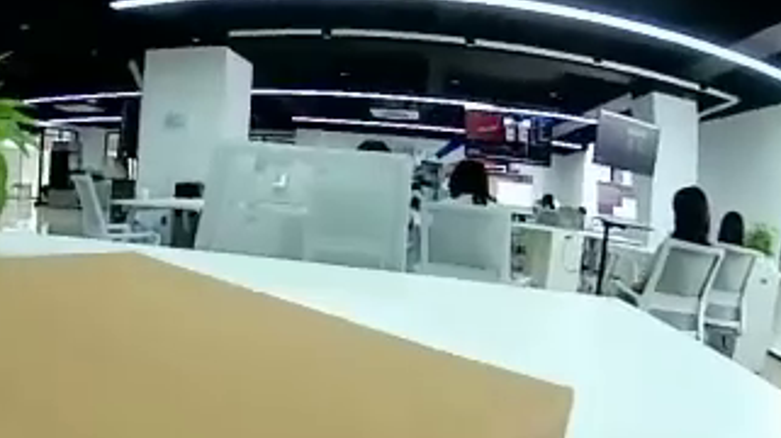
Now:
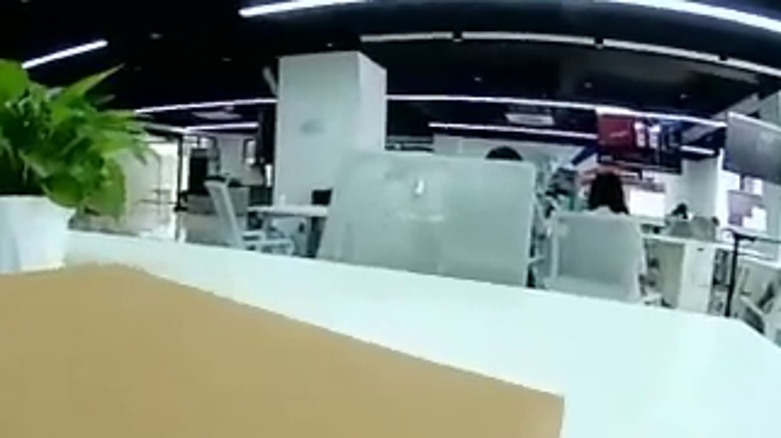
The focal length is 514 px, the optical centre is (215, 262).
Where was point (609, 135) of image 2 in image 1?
[477, 129]
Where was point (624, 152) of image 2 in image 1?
[492, 145]
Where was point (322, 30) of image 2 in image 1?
[192, 24]
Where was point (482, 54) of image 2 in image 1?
[350, 51]
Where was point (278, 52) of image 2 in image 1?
[146, 45]
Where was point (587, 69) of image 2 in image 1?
[456, 67]
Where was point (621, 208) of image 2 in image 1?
[487, 198]
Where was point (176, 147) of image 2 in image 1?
[38, 140]
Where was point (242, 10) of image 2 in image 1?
[113, 3]
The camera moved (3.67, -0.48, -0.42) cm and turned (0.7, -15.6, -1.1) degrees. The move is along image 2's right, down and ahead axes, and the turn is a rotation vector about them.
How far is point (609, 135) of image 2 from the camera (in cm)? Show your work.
Same point in image 1: (477, 129)
Lens distortion: too large to triangulate
Estimated depth ≈ 242.7 cm
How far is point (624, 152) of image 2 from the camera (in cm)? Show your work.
Same point in image 1: (492, 145)
Lens distortion: too large to triangulate
Estimated depth ≈ 236.7 cm
